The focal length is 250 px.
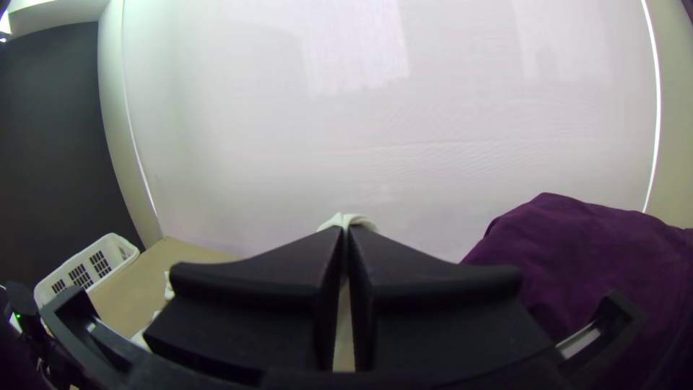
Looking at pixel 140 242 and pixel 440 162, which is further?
pixel 140 242

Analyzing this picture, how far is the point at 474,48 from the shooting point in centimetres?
37.1

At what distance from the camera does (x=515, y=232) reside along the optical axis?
0.19 m

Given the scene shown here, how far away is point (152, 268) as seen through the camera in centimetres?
49.3

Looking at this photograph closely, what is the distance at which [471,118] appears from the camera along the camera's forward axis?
414 mm

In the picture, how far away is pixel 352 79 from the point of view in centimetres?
46.3

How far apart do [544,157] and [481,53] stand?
24.3 cm

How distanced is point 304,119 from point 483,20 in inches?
16.44

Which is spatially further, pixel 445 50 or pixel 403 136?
pixel 403 136

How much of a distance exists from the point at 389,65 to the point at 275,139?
30.4 cm

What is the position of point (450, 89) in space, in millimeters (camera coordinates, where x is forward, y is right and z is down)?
(411, 189, -138)

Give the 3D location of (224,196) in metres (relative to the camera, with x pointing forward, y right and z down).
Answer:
(0.678, -0.367, 0.093)

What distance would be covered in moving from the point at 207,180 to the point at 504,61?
829 mm

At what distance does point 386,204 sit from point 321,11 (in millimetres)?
428

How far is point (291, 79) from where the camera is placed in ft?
1.64

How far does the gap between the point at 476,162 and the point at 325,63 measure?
0.36m

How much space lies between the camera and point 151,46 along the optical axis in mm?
618

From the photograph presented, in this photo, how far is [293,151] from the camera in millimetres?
552

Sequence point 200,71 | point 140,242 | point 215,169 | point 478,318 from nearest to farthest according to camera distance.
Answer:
point 478,318, point 200,71, point 215,169, point 140,242

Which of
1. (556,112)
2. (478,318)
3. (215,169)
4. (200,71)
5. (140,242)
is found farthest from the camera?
(140,242)

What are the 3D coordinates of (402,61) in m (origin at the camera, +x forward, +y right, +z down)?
(0.423, 0.102, -0.192)

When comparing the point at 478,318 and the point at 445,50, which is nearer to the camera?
the point at 478,318

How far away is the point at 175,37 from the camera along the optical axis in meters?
0.57
